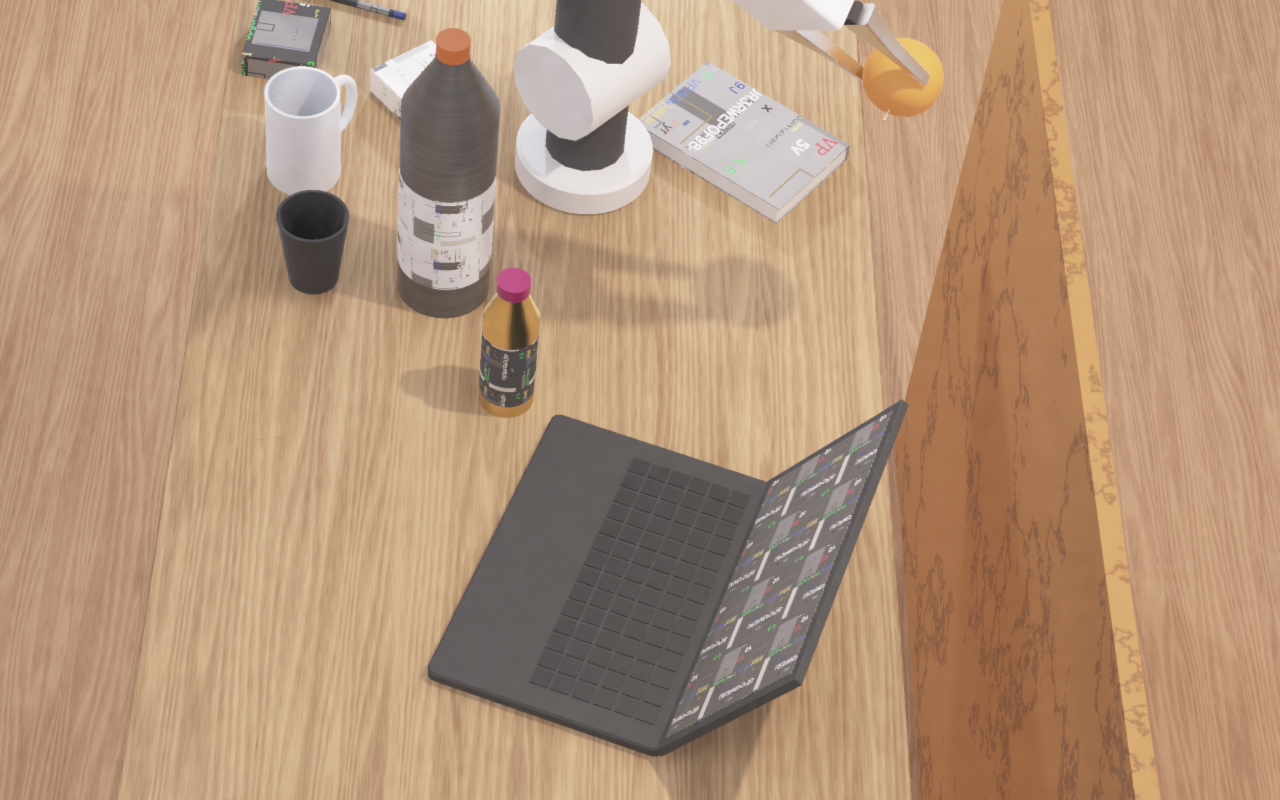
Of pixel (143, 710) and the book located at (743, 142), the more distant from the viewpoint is the book located at (743, 142).
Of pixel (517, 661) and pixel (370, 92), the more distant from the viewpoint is pixel (370, 92).
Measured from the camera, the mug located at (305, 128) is 2.55m away.
